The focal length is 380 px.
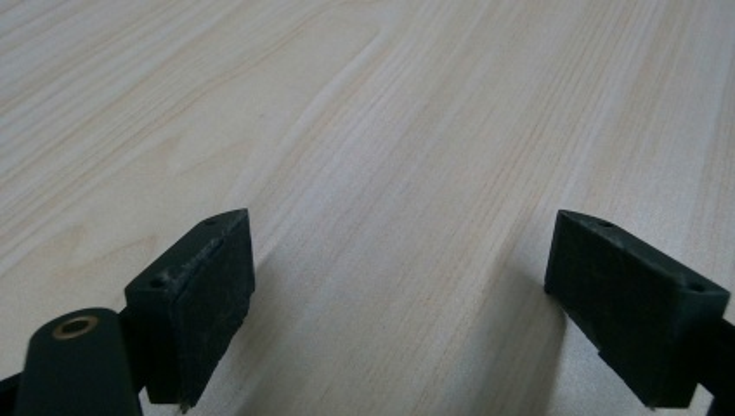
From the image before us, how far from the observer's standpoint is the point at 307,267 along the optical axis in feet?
0.35

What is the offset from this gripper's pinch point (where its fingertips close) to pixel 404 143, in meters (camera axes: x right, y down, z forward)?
(0.003, -0.029, 0.013)

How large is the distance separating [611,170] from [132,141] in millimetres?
160

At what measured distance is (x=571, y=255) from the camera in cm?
8.3

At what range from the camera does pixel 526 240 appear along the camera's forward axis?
0.363ft

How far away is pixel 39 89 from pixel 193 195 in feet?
0.26

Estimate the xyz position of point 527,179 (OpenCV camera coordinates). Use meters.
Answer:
(0.051, -0.009, 0.120)

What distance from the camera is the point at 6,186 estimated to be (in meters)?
0.12

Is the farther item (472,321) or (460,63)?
(460,63)

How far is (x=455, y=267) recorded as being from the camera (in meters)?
0.11

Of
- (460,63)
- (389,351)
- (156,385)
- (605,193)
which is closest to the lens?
(156,385)

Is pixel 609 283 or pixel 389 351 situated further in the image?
pixel 389 351

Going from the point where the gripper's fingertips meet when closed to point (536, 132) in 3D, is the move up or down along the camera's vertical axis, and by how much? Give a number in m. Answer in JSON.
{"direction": "up", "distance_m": 0.034}

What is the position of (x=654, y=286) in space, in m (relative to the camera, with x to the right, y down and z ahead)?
(0.049, 0.013, 0.063)

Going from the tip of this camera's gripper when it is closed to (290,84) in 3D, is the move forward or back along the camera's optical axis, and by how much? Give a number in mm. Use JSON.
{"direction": "forward", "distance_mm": 26}

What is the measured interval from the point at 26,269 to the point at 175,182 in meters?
0.05

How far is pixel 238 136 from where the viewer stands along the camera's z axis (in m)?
0.13

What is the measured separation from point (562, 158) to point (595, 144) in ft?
0.05

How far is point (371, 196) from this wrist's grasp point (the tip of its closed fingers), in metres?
0.01

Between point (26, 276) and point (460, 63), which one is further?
point (460, 63)

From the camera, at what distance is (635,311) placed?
0.222 ft

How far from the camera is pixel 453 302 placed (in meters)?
0.10

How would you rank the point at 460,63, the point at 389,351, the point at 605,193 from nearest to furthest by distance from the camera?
the point at 389,351 < the point at 605,193 < the point at 460,63

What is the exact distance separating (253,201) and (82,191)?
5.5cm

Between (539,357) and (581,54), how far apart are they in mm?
119

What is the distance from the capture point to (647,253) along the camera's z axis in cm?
6.8

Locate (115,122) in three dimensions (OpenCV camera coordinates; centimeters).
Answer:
(-8.8, -3.0, 13.1)
